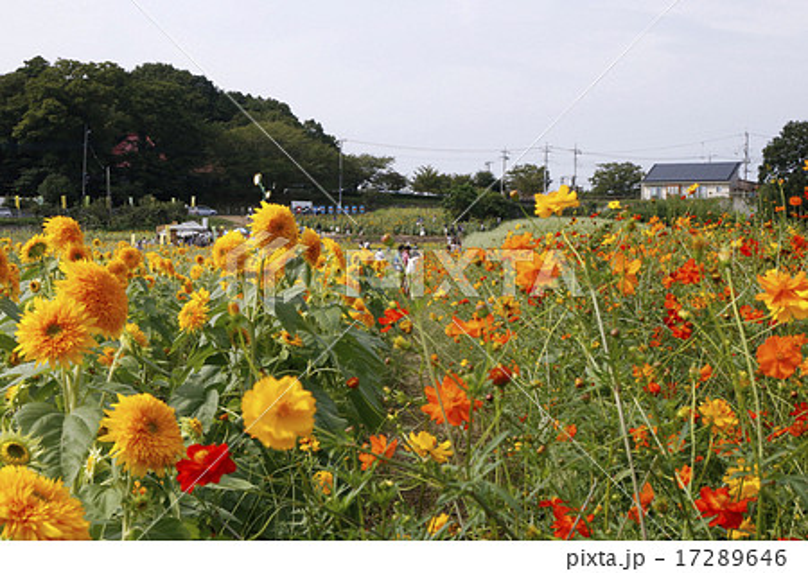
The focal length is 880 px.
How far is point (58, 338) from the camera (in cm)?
111.0
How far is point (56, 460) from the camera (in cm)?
112.6
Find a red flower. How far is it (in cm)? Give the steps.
Position in the image: (722, 507)
Edge pixels: (699, 498), (742, 516)
Span in pixels = sqrt((742 - 699)^2 + (516 - 498)^2) = 47 px
Actual span ≈ 5.8 cm
Distance from the camera = focal length * actual span / span in pixels = 880 * 5.8 / 47 = 108.6 cm
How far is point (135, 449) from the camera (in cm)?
107.0
